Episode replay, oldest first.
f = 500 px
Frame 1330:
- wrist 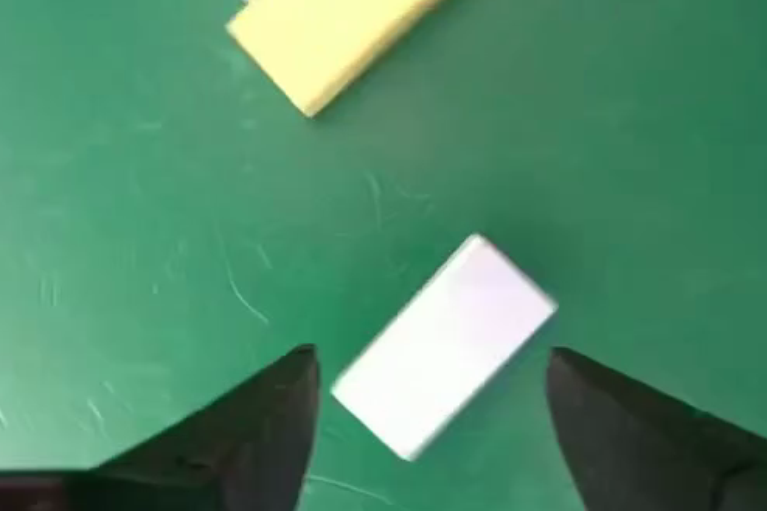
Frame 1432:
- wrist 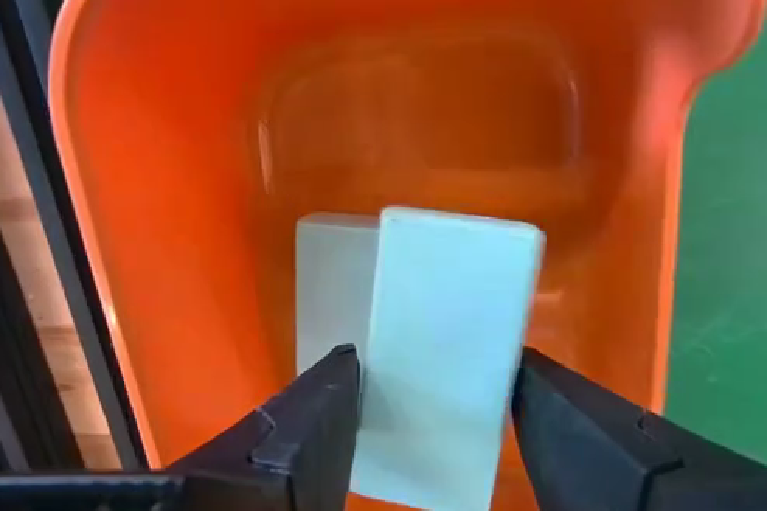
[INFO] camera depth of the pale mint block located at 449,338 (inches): 3.6
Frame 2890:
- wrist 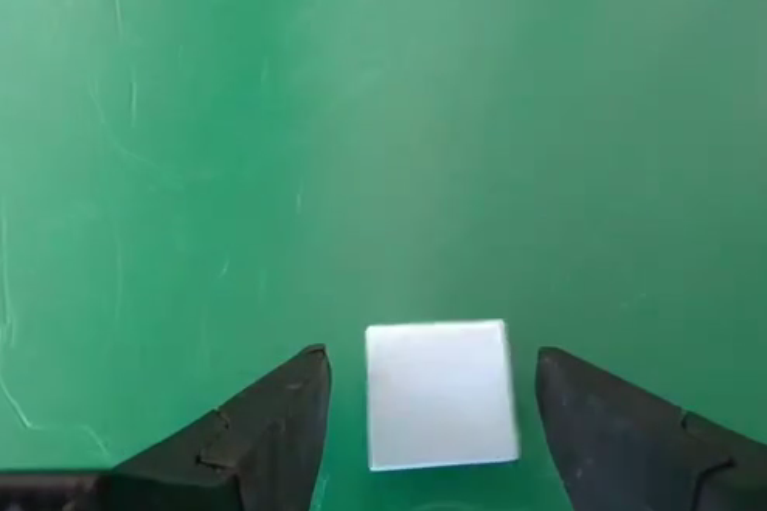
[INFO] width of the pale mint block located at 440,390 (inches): 1.2
